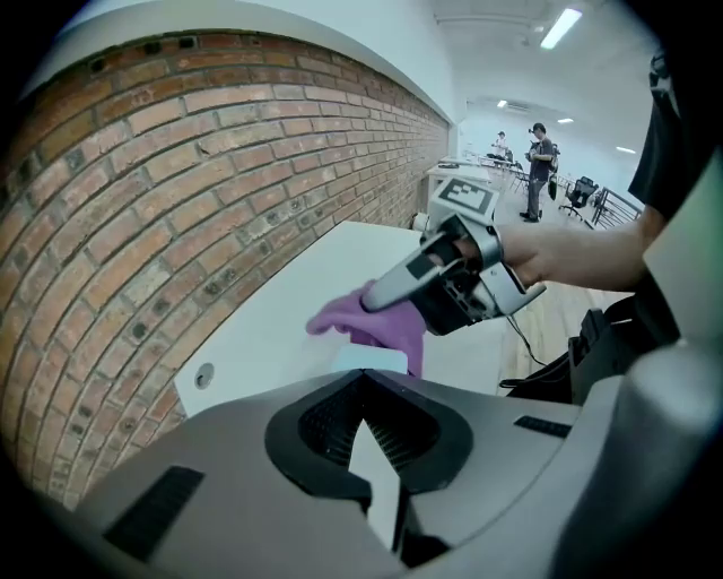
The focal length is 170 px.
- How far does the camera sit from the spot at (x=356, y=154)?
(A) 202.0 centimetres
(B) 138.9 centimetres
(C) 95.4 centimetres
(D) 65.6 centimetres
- (D) 65.6 centimetres
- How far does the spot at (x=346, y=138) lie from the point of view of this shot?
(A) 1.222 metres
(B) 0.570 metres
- (B) 0.570 metres
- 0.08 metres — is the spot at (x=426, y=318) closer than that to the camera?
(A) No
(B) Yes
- (A) No
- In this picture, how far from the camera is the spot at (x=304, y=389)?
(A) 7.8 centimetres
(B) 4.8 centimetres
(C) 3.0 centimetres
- (A) 7.8 centimetres
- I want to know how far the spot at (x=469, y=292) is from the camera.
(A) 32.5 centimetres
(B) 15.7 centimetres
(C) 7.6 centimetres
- (B) 15.7 centimetres
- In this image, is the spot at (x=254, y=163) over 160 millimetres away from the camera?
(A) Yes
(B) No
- (A) Yes
